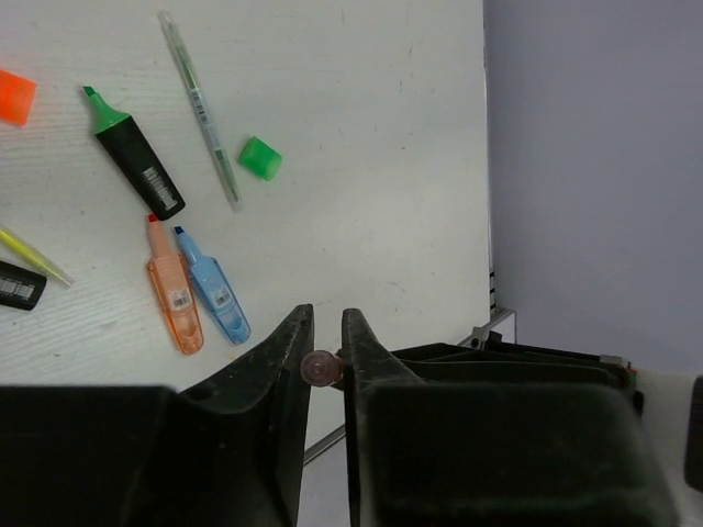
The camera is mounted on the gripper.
Q1. What's the peach-and-white pen @ (167,266)'s width (cm)? Number only.
A1. 2.4

Q2. Tell me the actual length of the peach-and-white pen @ (167,266). Use cm. Number only.
A2. 11.4

Q3. Which of the two, the peach-and-white pen @ (167,266) or the yellow pen @ (33,257), is further from the camera?
A3. peach-and-white pen

